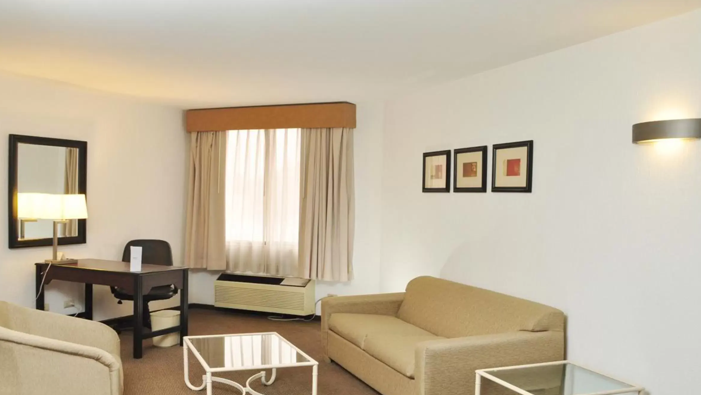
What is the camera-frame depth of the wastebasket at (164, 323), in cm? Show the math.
Edges: (165, 309), (165, 347)
Physical size parallel to the image plane ≈ 31.6 cm
Apparent size = 347 - 309 = 38 px
Focal length ≈ 620 px
Distance = focal length · physical size / apparent size = 620 · 31.6 / 38 = 515.6 cm
